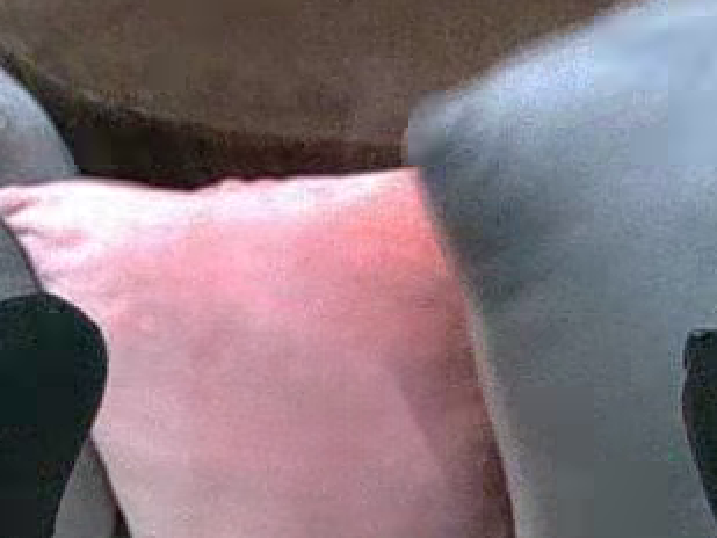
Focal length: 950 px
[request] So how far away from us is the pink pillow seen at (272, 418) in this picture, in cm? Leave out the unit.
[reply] 45.6
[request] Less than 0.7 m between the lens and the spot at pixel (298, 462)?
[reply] yep
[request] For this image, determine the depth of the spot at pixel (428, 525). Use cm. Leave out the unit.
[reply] 47.1
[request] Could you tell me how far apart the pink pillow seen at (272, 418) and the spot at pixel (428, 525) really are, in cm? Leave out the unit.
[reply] 9.5
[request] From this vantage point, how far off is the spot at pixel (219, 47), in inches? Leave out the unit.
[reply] 19.5
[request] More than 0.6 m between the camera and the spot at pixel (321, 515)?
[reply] nope
